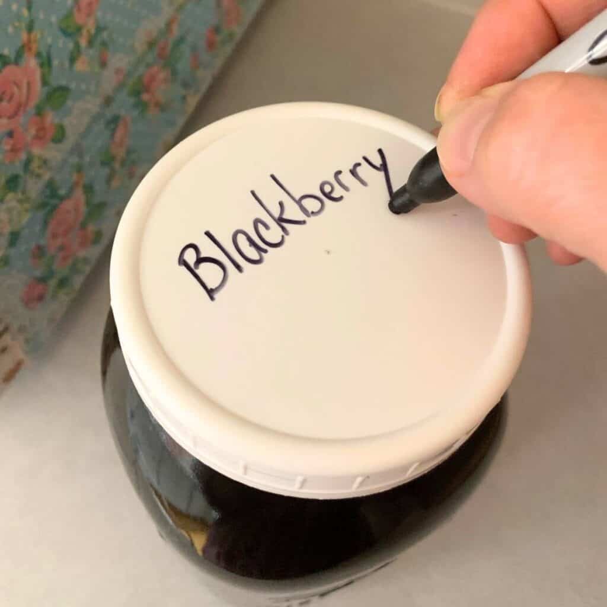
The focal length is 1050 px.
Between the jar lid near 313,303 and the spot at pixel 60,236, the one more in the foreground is the jar lid near 313,303.
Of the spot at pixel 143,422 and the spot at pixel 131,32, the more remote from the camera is the spot at pixel 131,32.
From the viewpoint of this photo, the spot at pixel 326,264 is 0.186 m away.
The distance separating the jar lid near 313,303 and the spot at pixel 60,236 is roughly 0.104 m.
